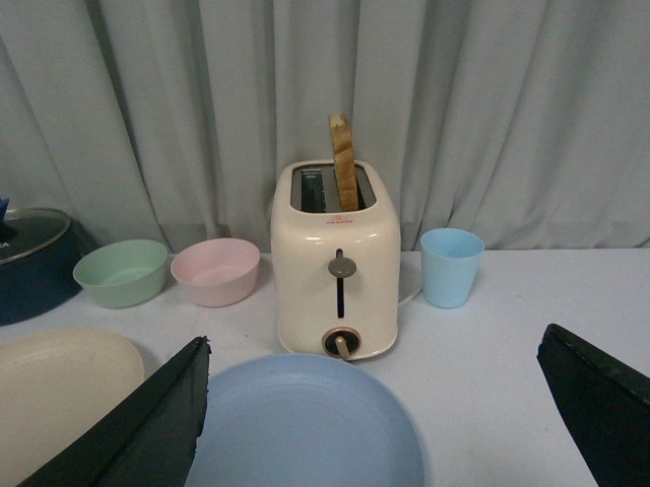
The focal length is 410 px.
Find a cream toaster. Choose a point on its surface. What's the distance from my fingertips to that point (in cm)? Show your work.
Where the fingertips would meet: at (357, 339), depth ≈ 10.0 cm
Cream toaster: at (335, 256), depth ≈ 36.4 cm
Forward = object depth - fingertip depth = 36.4 - 10.0 = 26.4 cm
Right of the fingertips ≈ 0.1 cm
Down from the fingertips ≈ -1.6 cm
Total distance = √(forward² + right² + down²) = √(26.4² + 0.1² + (-1.6)²) = 26.4 cm
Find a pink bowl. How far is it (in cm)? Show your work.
Location: (215, 271)
Edges: (172, 272), (257, 272)
Span in pixels = 257 - 172 = 85 px
Physical span ≈ 11.2 cm
Distance from the camera = focal length · physical span / span in pixels = 410 · 11.2 / 85 = 54.0 cm
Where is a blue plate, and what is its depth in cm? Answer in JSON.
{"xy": [301, 420], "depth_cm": 37.0}
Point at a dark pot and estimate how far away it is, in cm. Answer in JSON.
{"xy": [39, 251], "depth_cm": 49.1}
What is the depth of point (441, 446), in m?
0.355
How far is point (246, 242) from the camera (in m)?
0.588
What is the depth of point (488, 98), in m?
0.491
